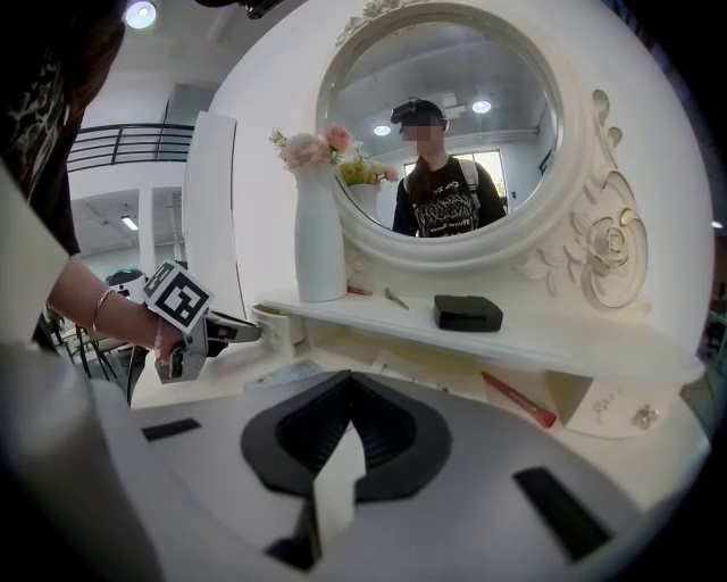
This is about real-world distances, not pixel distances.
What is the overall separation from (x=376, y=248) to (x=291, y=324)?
197mm

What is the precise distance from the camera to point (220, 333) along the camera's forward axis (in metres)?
0.22

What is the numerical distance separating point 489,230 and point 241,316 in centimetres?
115.1

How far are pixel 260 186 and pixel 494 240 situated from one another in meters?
0.86

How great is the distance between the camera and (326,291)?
11.05 inches

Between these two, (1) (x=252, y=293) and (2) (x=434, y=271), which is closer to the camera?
(2) (x=434, y=271)

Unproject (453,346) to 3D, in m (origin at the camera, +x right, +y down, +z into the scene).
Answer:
(0.086, 0.050, 0.141)

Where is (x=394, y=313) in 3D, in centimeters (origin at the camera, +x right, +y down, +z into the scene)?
(4.6, 2.9, 21.7)

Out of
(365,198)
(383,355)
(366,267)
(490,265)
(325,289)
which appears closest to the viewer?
(490,265)

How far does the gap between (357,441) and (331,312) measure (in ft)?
0.52

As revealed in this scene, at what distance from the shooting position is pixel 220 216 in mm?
739

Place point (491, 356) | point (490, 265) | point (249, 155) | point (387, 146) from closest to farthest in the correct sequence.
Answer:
point (491, 356), point (490, 265), point (249, 155), point (387, 146)

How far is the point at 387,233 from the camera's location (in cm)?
26.5

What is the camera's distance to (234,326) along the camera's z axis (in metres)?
0.23

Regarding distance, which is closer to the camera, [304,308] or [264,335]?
[304,308]

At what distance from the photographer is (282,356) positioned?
0.28m

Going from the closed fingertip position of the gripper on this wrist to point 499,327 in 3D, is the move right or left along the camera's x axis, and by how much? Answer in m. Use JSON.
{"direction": "right", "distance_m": 0.141}

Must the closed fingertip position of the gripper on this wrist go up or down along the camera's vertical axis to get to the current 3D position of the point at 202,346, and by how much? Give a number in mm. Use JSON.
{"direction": "down", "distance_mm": 24}

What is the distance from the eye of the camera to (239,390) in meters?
0.19

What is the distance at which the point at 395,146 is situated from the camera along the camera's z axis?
2914 millimetres

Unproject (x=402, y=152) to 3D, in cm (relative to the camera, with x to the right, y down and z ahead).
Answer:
(89.4, -284.8, 292.1)

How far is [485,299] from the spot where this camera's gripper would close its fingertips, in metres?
0.17

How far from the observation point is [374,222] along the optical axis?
287 mm

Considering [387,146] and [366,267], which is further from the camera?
[387,146]

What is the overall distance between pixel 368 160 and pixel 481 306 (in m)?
0.36

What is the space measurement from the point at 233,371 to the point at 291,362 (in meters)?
0.10

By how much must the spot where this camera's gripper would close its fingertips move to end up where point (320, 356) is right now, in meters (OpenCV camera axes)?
(-0.058, 0.058, 0.171)
